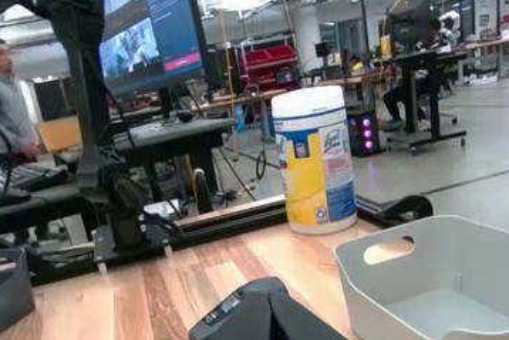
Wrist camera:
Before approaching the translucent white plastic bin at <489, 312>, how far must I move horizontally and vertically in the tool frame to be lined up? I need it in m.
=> Right: 0.236 metres; down: 0.164 metres
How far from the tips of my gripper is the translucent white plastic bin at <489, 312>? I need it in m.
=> About 0.399 metres
